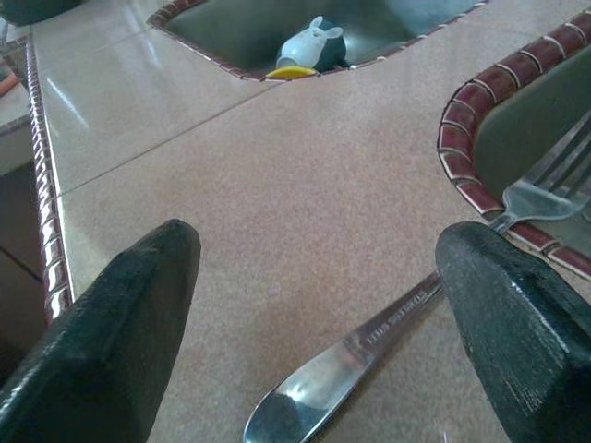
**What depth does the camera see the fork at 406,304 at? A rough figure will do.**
11 centimetres

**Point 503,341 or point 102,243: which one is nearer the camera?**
Point 503,341

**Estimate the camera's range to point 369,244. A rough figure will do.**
13 centimetres

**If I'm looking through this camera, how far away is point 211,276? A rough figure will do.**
14 centimetres

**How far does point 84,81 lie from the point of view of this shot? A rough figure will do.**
35 centimetres

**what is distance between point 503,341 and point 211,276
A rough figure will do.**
10 centimetres

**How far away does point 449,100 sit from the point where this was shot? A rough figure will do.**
18 centimetres

